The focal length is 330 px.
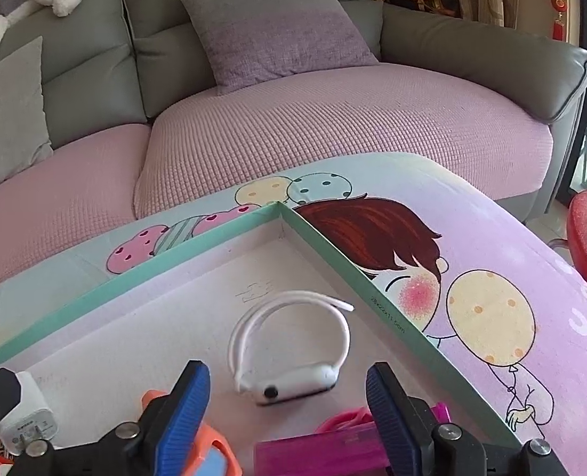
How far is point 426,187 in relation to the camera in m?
0.276

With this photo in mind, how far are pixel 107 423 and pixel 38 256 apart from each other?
287 mm

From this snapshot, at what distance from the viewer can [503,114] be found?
0.499 m

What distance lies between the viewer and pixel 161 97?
75.1 cm

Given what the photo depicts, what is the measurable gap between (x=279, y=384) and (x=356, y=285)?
0.228 ft

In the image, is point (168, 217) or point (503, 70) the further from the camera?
point (503, 70)

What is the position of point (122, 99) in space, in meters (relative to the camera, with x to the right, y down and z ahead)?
(-0.438, -0.378, 0.725)

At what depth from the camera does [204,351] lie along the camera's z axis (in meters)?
0.175

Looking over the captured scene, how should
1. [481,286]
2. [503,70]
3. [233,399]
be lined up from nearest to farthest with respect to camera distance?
[233,399]
[481,286]
[503,70]

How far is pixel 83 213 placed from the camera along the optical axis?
37.1cm

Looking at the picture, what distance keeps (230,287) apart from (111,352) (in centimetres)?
9.2

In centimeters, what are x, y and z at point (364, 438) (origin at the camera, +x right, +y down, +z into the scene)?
(2.8, 7.4, 10.5)

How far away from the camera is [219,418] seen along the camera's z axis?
0.143m

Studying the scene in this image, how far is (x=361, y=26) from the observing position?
844 millimetres

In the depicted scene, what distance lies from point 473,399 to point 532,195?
703 mm

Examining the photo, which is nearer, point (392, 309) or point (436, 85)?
point (392, 309)

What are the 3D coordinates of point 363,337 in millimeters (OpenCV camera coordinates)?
(39, 54, 171)

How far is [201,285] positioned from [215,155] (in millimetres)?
238

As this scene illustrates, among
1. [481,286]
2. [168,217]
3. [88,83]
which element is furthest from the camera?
[88,83]

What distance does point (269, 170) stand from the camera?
0.379 meters

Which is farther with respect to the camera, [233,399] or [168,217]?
[168,217]

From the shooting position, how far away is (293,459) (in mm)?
105

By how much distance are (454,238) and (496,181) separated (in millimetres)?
387
